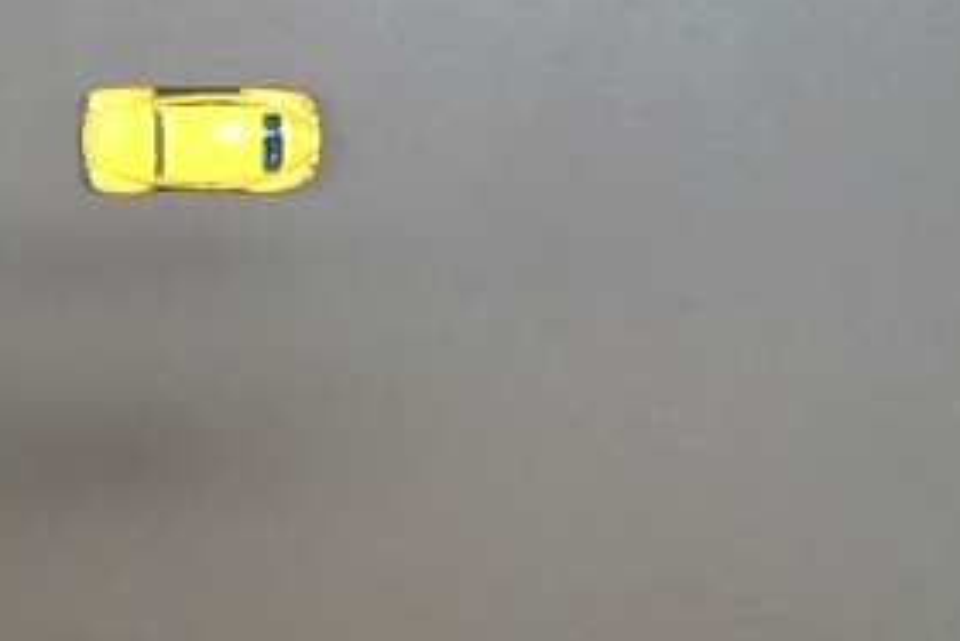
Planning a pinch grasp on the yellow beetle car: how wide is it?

4.6 centimeters.

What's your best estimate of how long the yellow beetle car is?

10.2 centimeters.

